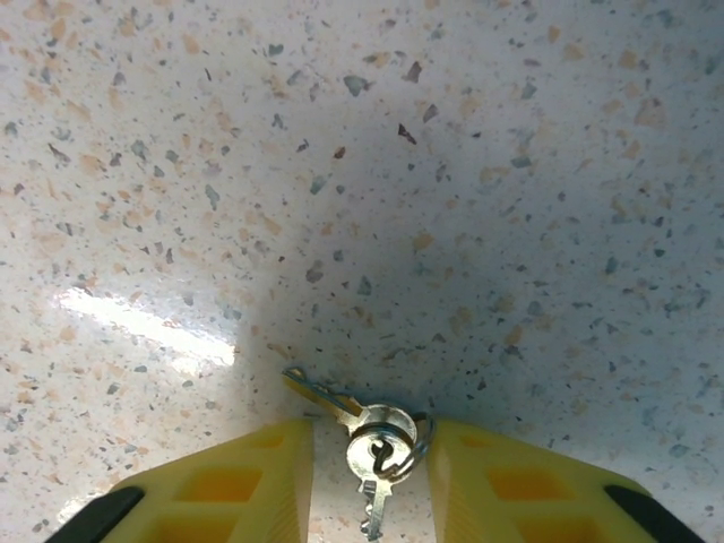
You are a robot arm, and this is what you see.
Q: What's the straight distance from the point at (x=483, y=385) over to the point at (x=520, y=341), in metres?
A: 0.012 m
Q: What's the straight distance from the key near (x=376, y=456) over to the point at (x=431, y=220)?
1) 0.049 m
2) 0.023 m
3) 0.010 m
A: 1) 0.049 m
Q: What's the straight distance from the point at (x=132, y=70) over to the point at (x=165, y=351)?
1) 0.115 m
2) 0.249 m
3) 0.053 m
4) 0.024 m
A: 3) 0.053 m
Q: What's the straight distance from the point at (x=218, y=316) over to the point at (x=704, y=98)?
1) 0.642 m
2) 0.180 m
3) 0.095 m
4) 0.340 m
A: 3) 0.095 m
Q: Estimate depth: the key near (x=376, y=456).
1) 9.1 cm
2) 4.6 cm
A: 1) 9.1 cm
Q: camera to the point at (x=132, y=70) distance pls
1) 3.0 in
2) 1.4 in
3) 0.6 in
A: 1) 3.0 in
